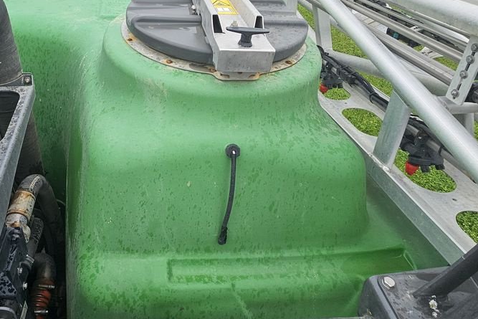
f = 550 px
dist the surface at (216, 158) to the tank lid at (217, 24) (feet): 1
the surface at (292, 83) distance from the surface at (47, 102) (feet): 3
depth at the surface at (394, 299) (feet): 3
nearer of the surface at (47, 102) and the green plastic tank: green plastic tank
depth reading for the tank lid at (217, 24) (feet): 5
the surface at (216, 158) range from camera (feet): 4
